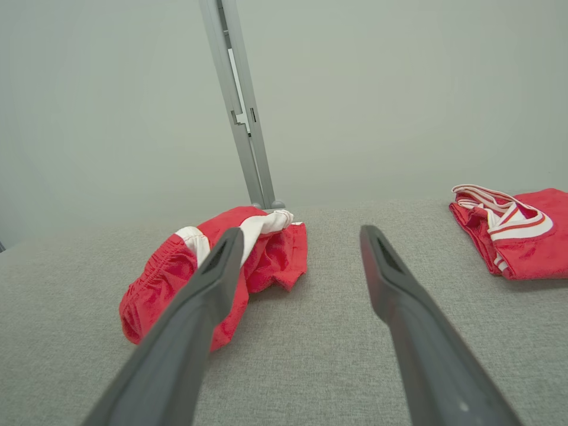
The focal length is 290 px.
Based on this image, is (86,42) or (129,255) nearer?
(129,255)

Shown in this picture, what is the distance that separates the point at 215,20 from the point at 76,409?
2.400ft

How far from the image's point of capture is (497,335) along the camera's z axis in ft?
0.71

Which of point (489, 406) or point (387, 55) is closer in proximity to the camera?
point (489, 406)

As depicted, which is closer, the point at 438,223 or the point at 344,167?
the point at 438,223

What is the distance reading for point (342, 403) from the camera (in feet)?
0.65

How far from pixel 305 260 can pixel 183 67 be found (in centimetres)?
62.2

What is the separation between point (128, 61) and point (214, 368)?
2.523 ft

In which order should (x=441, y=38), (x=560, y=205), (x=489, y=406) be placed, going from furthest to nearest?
(x=441, y=38) > (x=560, y=205) > (x=489, y=406)

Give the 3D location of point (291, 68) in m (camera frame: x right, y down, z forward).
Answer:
(0.019, -0.337, 0.678)

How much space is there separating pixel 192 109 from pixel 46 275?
0.50m

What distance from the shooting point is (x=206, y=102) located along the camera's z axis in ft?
2.44

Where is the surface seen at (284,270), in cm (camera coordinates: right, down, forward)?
(0.1, 5.7, 28.7)

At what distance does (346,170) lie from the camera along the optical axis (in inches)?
30.54

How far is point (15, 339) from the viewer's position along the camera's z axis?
307mm

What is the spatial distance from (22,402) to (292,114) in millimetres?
679

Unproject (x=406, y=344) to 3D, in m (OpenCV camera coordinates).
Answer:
(0.030, 0.032, 0.069)

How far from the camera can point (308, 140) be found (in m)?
0.75

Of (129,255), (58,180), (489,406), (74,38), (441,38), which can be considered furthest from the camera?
(58,180)

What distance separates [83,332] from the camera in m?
0.30

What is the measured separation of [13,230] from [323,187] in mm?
1089

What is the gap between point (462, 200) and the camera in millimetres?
390

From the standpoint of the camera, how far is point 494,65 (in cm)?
62.0
